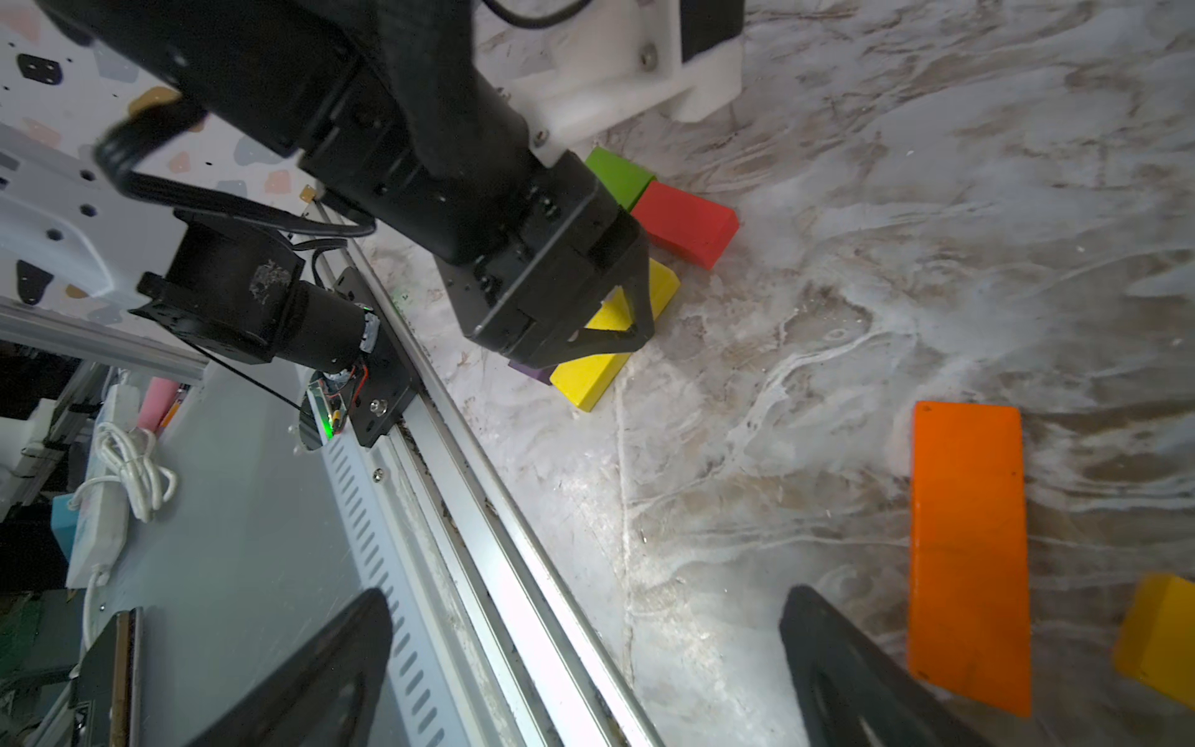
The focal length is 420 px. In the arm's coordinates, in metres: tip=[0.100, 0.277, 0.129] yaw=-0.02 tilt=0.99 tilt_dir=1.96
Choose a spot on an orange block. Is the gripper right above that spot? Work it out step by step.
Orange block: at (968, 569)
Where the gripper would land: (725, 591)
Offset right in the picture ≈ 0.083 m
Offset up in the picture ≈ 0.009 m
Picture right, in the arm's axes = (cos(yaw), sin(yaw)) = (cos(-0.02), sin(-0.02)) = (1.000, -0.020)
Picture up, in the arm's axes = (-sin(yaw), cos(yaw)) = (0.020, 1.000)
Move = offset right × picture right + offset up × picture up = 0.083 × (1.000, -0.020) + 0.009 × (0.020, 1.000) = (0.083, 0.007) m
Goal = tip + move = (0.100, 0.277) + (0.083, 0.007) = (0.183, 0.284) m
Length of the move = √(0.083² + 0.007²) = 0.083 m
Lined up (within 0.02 m)? 0.083 ≥ 0.02, so no
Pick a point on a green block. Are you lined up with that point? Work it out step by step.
Green block: at (624, 177)
Where the gripper would land: (725, 591)
Offset right in the picture ≈ -0.031 m
Offset up in the picture ≈ 0.222 m
Picture right, in the arm's axes = (cos(yaw), sin(yaw)) = (cos(-0.02), sin(-0.02)) = (1.000, -0.020)
Picture up, in the arm's axes = (-sin(yaw), cos(yaw)) = (0.020, 1.000)
Move = offset right × picture right + offset up × picture up = -0.031 × (1.000, -0.020) + 0.222 × (0.020, 1.000) = (-0.027, 0.223) m
Goal = tip + move = (0.100, 0.277) + (-0.027, 0.223) = (0.073, 0.500) m
Length of the move = √((-0.027)² + 0.223²) = 0.225 m
Lined up (within 0.02 m)? 0.225 ≥ 0.02, so no
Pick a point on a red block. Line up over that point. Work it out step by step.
Red block: at (691, 224)
Where the gripper would land: (725, 591)
Offset right in the picture ≈ 0.007 m, ignoring height (the point only appears left of the landing spot because of the viewpoint)
Offset up in the picture ≈ 0.171 m
Picture right, in the arm's axes = (cos(yaw), sin(yaw)) = (cos(-0.02), sin(-0.02)) = (1.000, -0.020)
Picture up, in the arm's axes = (-sin(yaw), cos(yaw)) = (0.020, 1.000)
Move = offset right × picture right + offset up × picture up = 0.007 × (1.000, -0.020) + 0.171 × (0.020, 1.000) = (0.010, 0.171) m
Goal = tip + move = (0.100, 0.277) + (0.010, 0.171) = (0.110, 0.448) m
Length of the move = √(0.010² + 0.171²) = 0.171 m
Already lined up (within 0.02 m)? 0.171 ≥ 0.02, so no
